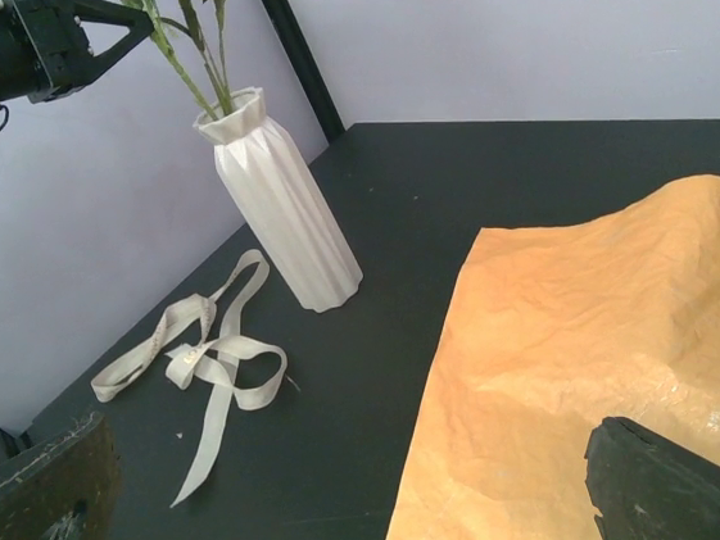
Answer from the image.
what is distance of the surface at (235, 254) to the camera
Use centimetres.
73.9 centimeters
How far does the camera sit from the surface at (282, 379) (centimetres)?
51.4 centimeters
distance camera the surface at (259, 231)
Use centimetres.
50.5 centimeters
